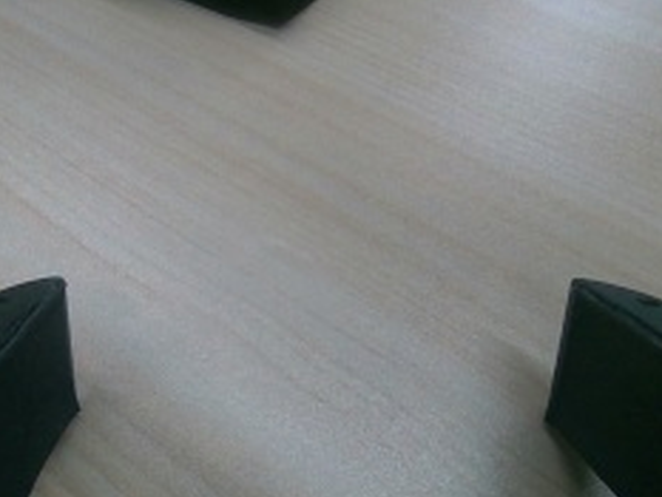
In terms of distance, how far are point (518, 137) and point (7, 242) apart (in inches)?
4.37

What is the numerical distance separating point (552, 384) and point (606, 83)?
8.3 centimetres

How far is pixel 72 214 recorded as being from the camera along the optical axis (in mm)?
120

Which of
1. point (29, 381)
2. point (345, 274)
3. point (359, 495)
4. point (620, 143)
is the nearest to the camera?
point (29, 381)

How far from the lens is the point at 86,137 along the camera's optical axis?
130mm

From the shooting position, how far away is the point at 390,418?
0.350ft

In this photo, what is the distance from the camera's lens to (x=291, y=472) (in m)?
0.100

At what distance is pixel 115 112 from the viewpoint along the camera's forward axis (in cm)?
13.5

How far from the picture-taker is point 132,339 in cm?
10.8

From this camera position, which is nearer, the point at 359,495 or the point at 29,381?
the point at 29,381

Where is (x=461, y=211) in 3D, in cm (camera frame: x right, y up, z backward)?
(2.6, 0.7, -13.1)

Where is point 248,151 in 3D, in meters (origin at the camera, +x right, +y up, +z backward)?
(-0.018, 0.021, -0.133)

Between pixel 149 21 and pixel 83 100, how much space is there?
0.030m

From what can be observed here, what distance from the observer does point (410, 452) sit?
0.343 feet

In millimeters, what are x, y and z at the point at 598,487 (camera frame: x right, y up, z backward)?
(43, -39, -105)

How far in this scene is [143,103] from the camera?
13.7cm

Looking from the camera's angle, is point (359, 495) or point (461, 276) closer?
point (359, 495)

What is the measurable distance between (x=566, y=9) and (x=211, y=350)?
0.420ft

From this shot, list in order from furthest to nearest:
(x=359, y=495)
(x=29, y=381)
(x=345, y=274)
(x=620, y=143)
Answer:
(x=620, y=143) > (x=345, y=274) > (x=359, y=495) > (x=29, y=381)

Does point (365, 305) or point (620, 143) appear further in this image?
point (620, 143)

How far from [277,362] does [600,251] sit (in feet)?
0.230

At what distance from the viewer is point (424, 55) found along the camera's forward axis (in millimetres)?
154

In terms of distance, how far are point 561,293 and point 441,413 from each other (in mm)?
35
